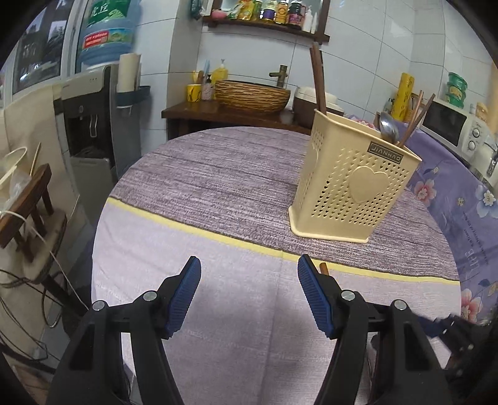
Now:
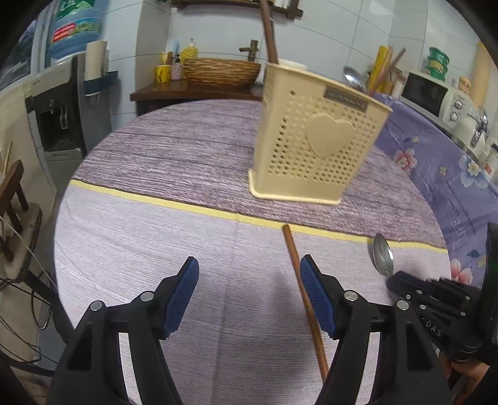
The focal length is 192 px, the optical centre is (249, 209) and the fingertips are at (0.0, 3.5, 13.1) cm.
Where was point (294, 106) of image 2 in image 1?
[342, 159]
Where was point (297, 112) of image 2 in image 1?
[344, 165]
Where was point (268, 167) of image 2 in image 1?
[312, 210]
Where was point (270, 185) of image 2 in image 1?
[310, 225]
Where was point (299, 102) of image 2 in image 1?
[347, 155]
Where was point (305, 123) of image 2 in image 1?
[348, 173]
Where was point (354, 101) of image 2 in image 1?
[392, 154]
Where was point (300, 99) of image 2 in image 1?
[348, 153]
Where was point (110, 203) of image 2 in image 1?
[154, 229]
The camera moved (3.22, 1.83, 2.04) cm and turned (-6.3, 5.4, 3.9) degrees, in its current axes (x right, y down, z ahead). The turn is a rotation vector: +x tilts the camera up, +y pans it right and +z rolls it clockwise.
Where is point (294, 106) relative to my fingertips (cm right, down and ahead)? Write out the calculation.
Match in image 1: (342, 159)
Lens distortion: too large to triangulate
Depth ~ 15.3 cm
Right of the camera ~ 4.1 cm
Down from the camera ~ -9.3 cm
Offset = (right, down, depth) - fingertips = (4.1, -9.3, 15.3) - (0.0, 3.5, 13.1) = (4.1, -12.8, 2.2) cm
Would closing now pinch that exact spot? no
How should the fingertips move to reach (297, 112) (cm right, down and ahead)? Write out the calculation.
Match in image 1: (344, 165)
Lens distortion: too large to triangulate
Depth ~ 15.7 cm
Right of the camera ~ 4.4 cm
Down from the camera ~ -8.9 cm
Offset = (right, down, depth) - fingertips = (4.4, -8.9, 15.7) - (0.0, 3.5, 13.1) = (4.4, -12.4, 2.6) cm
Would closing now pinch that exact spot? no
